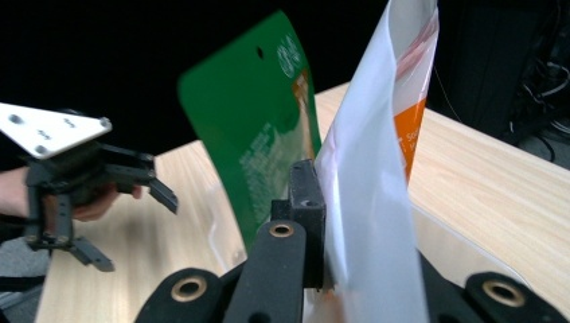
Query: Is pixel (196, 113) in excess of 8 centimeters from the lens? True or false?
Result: true
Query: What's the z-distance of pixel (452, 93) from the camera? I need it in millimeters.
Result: around 1229 millimeters
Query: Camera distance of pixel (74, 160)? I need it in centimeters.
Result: around 27.6 centimeters
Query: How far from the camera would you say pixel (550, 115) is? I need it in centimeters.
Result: around 124.8 centimeters
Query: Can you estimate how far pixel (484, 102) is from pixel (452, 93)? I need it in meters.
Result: around 0.130 meters
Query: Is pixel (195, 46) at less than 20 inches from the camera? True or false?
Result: false
